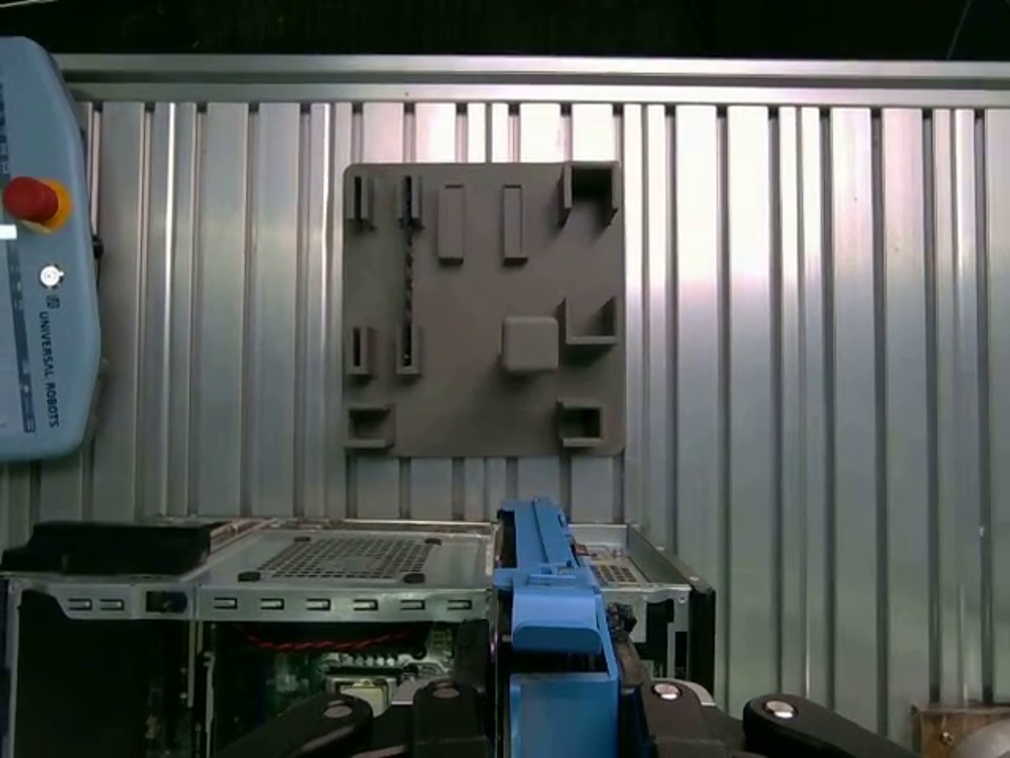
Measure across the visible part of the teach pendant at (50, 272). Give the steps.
Actual size: about 27.9 cm
Edge pixels: (50, 57), (50, 457)
Apparent size = 457 - 57 = 400 px
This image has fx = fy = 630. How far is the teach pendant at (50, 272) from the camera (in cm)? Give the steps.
Distance = focal length * actual size / apparent size = 630 * 27.9 / 400 = 43.9 cm
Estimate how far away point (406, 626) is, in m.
0.31
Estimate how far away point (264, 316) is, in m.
0.46
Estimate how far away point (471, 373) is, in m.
0.46
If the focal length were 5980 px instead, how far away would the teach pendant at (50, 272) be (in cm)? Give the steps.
Distance = focal length * actual size / apparent size = 5980 * 27.9 / 400 = 417.1 cm
